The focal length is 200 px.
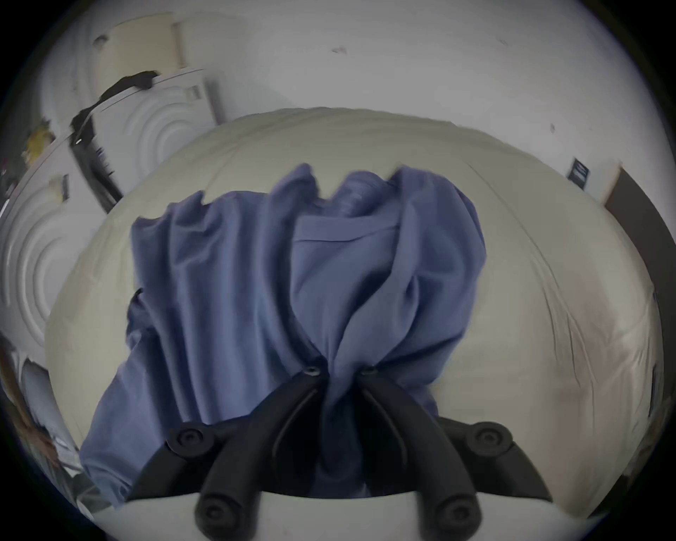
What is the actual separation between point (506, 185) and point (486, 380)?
1.008 ft

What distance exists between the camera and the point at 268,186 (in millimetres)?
204

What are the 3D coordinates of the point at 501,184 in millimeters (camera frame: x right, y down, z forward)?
(259, -138, 228)

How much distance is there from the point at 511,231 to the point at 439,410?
201mm

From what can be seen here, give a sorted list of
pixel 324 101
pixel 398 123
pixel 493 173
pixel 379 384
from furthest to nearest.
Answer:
pixel 324 101 → pixel 398 123 → pixel 493 173 → pixel 379 384

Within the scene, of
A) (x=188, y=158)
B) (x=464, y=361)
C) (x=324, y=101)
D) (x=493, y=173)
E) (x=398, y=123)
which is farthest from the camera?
(x=324, y=101)

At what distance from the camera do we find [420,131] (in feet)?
1.114

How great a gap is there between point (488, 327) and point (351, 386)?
106mm

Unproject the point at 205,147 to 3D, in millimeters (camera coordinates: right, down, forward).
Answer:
(-296, -278, 325)

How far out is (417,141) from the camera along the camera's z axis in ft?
0.962

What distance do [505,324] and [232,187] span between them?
30.9 centimetres

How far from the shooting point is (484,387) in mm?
92

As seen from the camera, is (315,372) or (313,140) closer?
(315,372)

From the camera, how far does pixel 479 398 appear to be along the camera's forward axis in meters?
0.088

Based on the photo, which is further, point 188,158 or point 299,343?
point 188,158

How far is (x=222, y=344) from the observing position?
110 millimetres

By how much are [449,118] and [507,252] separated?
30.69 inches

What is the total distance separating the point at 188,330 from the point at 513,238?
30.8 centimetres

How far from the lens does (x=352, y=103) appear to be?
0.627m

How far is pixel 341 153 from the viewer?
24.9cm

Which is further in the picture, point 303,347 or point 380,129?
point 380,129

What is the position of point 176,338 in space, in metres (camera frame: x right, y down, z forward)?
(-0.118, 0.049, 0.110)

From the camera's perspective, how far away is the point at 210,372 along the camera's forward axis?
0.102 m
